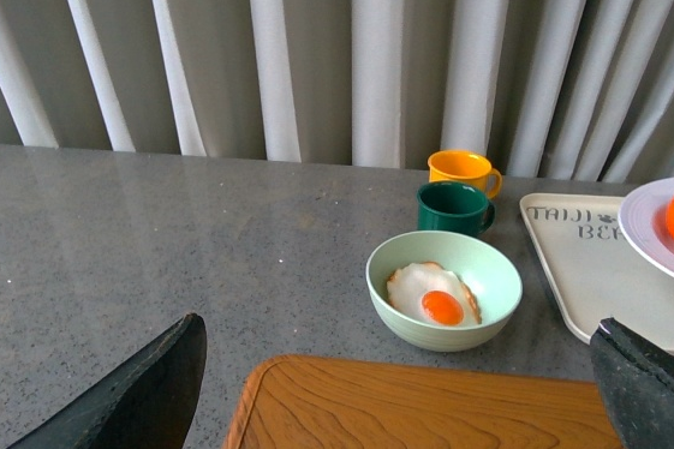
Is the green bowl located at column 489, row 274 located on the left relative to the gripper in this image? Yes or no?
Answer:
No.
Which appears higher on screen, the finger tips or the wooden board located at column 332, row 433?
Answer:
In the picture, the finger tips appear higher than the wooden board located at column 332, row 433.
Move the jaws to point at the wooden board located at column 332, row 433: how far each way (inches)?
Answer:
Slide 0.8 inches to the left and 8.2 inches down.
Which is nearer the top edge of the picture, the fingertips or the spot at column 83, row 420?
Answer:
The fingertips are closer to the top edge than the spot at column 83, row 420.
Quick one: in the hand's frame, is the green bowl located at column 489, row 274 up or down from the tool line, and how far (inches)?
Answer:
In gripper coordinates, the vertical correction needed to align with the green bowl located at column 489, row 274 is 7.1 inches down.
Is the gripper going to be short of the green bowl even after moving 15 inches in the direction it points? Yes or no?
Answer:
No.
